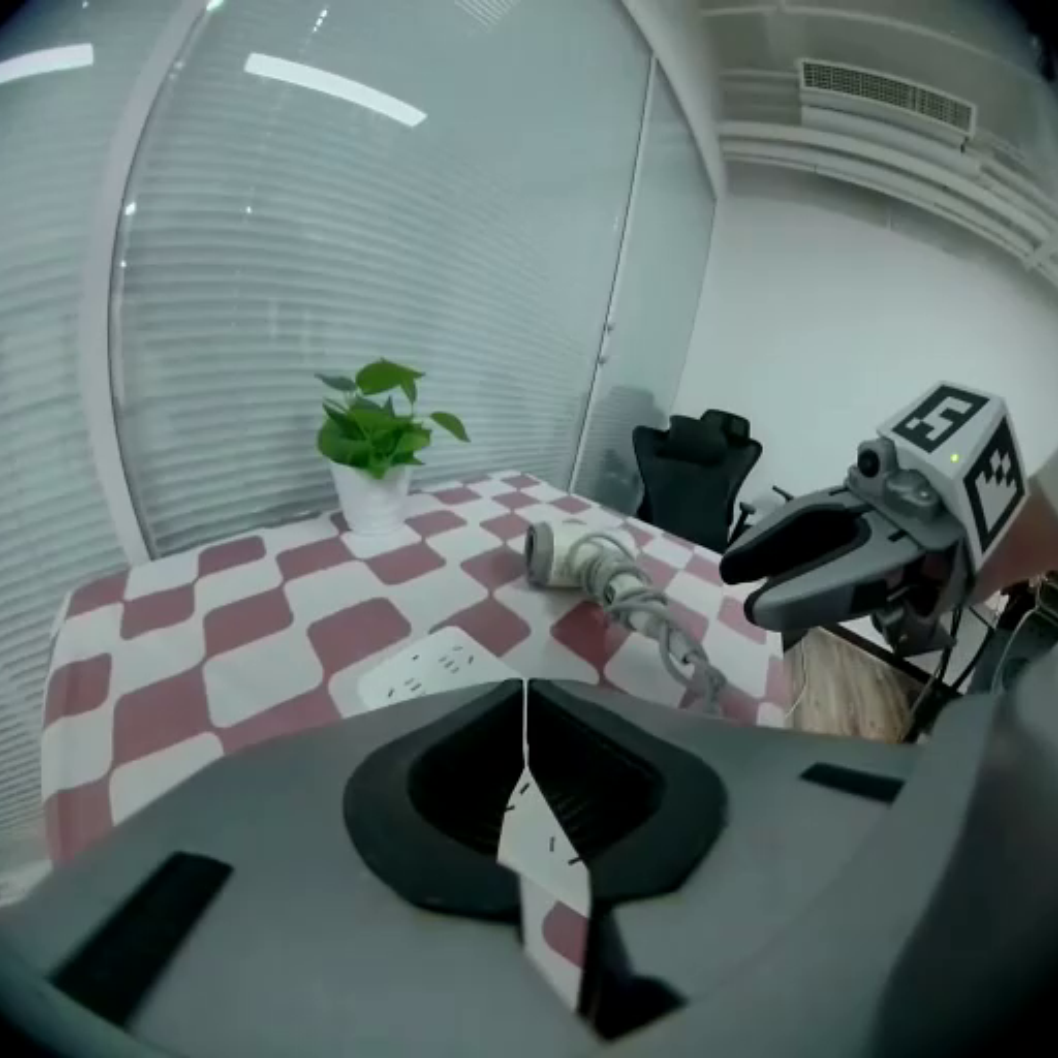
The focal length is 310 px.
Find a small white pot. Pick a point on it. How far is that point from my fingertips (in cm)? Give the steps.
Where the fingertips would meet: at (543, 670), depth ~ 11.0 cm
Small white pot: at (370, 505), depth ~ 35.6 cm
Forward = object depth - fingertip depth = 35.6 - 11.0 = 24.6 cm
Right of the fingertips ~ -19.1 cm
Down from the fingertips ~ -8.1 cm
Distance = sqrt(forward**2 + right**2 + down**2) = sqrt(24.6**2 + (-19.1)**2 + (-8.1)**2) = 32.2 cm
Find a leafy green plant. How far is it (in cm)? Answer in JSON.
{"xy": [358, 424], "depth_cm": 32.8}
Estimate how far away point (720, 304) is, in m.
1.438
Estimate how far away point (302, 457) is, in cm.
42.1
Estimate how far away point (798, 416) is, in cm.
141.3
